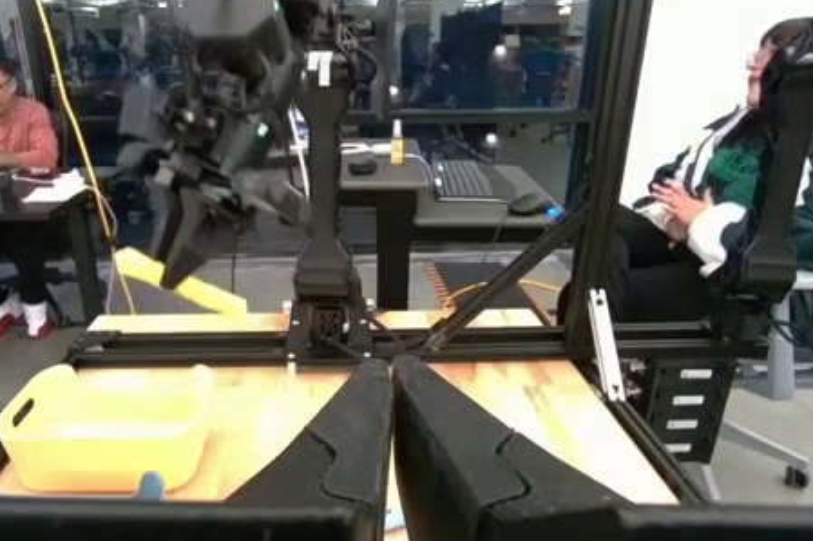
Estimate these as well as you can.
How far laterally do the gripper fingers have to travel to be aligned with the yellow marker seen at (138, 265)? 0.167 m to the left
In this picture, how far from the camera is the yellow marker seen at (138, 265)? 0.455 m
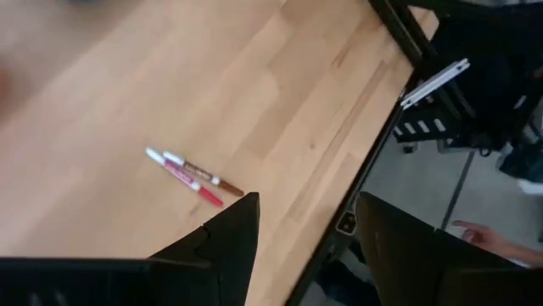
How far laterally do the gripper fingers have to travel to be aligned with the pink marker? 0.159 m to the left
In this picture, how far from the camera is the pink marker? 0.379 m
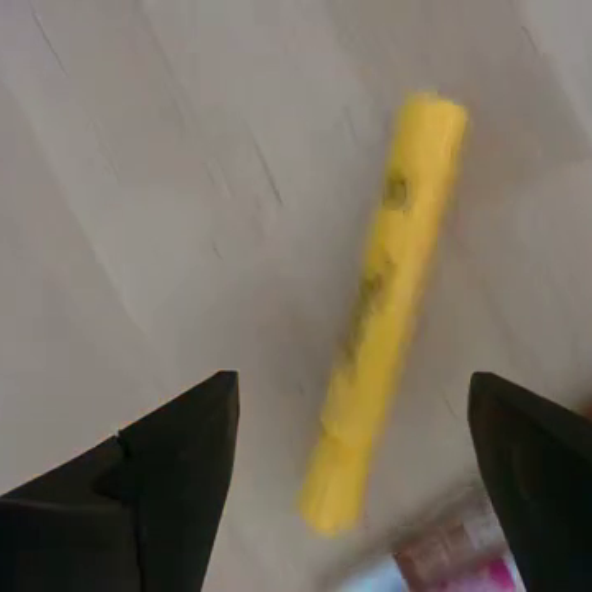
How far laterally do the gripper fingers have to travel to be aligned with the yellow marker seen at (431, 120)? 0.020 m to the right
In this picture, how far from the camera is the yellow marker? 0.131 m
